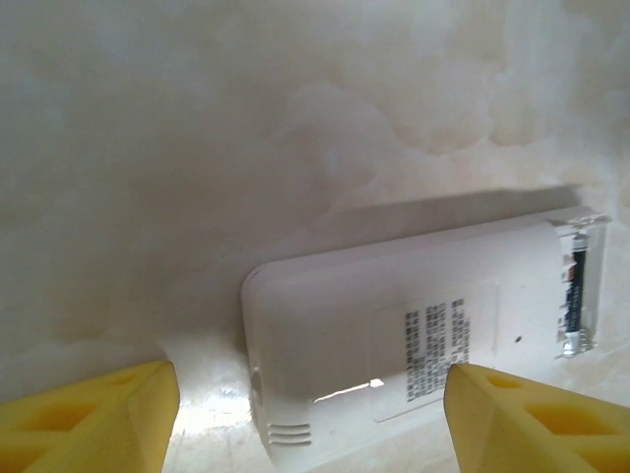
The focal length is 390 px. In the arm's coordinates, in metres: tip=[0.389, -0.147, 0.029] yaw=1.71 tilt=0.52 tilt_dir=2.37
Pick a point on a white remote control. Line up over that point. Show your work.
White remote control: at (394, 326)
Where the gripper would land: (311, 381)
Gap right in the image ≈ 0.020 m
Gap up in the image ≈ 0.012 m
Image right, in the arm's axes = (cos(yaw), sin(yaw)) = (cos(1.71), sin(1.71)) = (-0.139, 0.990)
Image up, in the arm's axes = (-sin(yaw), cos(yaw)) = (-0.990, -0.139)
Move = gap right × image right + gap up × image up = 0.020 × (-0.139, 0.990) + 0.012 × (-0.990, -0.139) = (-0.015, 0.018) m
Target = tip + move = (0.389, -0.147) + (-0.015, 0.018) = (0.374, -0.129) m
Length of the move = √((-0.015)² + 0.018²) = 0.023 m
Lined up to begin with (within 0.02 m)? 0.023 ≥ 0.02, so no
